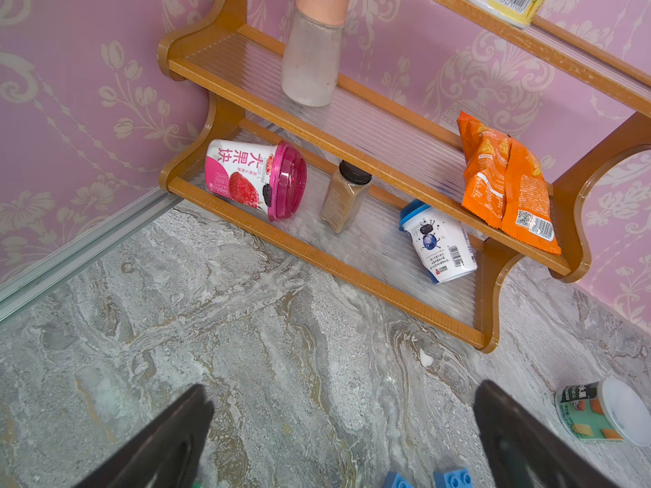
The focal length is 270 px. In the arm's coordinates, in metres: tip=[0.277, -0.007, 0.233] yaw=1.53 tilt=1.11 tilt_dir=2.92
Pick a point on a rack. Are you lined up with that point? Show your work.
Rack: pixel (217, 53)
Going straight down, the gripper lands at: (263, 426)
Error right in the picture ≈ -0.125 m
Error up in the picture ≈ 0.341 m
Picture right, in the arm's axes = (cos(yaw), sin(yaw)) = (cos(1.53), sin(1.53)) = (0.041, 0.999)
Picture up, in the arm's axes = (-sin(yaw), cos(yaw)) = (-0.999, 0.041)
Move = error right · picture right + error up · picture up = -0.125 · (0.041, 0.999) + 0.341 · (-0.999, 0.041) = (-0.346, -0.111) m
Goal = tip + move = (0.277, -0.007) + (-0.346, -0.111) = (-0.069, -0.118) m
Length of the move = √((-0.346)² + (-0.111)²) = 0.363 m
Lined up (within 0.02 m)? 0.363 ≥ 0.02, so no
